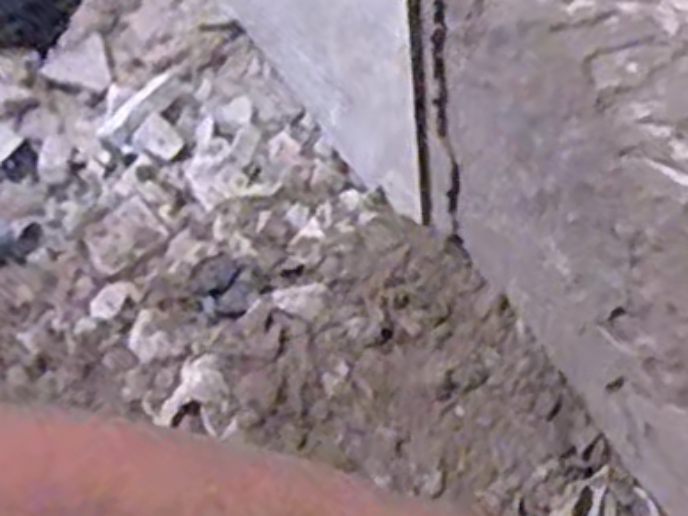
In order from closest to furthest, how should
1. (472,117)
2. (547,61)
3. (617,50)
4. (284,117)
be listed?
(617,50) < (547,61) < (472,117) < (284,117)

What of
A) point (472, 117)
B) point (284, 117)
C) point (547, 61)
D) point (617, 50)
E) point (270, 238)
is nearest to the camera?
point (617, 50)

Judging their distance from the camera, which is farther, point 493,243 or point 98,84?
point 98,84

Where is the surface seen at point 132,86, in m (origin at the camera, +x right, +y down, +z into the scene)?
(-0.209, -0.172, 1.178)

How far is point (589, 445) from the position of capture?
794 millimetres

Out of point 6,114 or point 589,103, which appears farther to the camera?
point 6,114

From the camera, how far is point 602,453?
792mm

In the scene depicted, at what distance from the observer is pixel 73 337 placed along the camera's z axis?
999mm

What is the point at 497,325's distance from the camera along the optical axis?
84.1 cm

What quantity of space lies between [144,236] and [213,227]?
7.2 centimetres

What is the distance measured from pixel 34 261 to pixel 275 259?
23.6cm

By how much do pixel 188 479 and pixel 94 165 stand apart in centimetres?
79.3

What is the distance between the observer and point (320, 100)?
44.36 inches

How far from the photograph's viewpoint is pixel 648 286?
2.120ft

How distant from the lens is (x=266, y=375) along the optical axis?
86.4cm

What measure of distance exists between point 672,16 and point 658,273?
6.84 inches

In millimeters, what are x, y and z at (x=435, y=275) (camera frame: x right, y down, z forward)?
(71, 14, 878)

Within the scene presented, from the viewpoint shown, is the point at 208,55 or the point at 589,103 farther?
the point at 208,55

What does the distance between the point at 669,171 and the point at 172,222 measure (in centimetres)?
59.8

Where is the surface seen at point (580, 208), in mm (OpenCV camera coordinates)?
(145, -30, 683)

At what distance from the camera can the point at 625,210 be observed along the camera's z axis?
0.637 m

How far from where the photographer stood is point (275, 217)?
1026 millimetres

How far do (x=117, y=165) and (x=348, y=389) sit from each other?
401 millimetres
